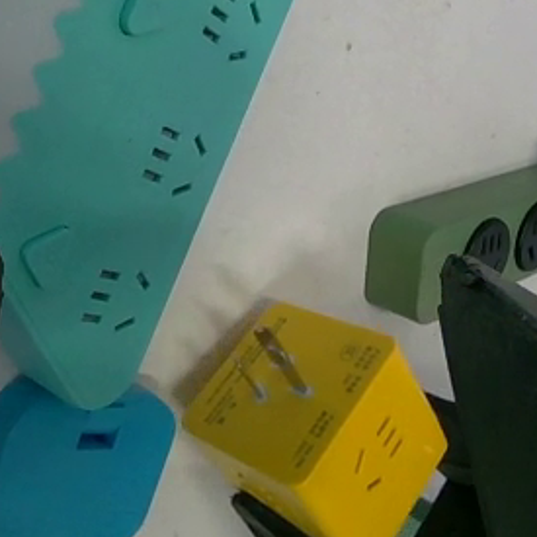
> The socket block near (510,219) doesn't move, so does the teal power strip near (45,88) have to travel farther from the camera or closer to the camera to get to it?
farther
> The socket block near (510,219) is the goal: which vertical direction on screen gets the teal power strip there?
down
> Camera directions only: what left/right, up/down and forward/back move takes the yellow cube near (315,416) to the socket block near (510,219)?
right by 10.1cm; up by 5.6cm; forward by 11.6cm
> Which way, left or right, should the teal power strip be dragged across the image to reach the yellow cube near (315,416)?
right
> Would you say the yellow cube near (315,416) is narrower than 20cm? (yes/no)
yes
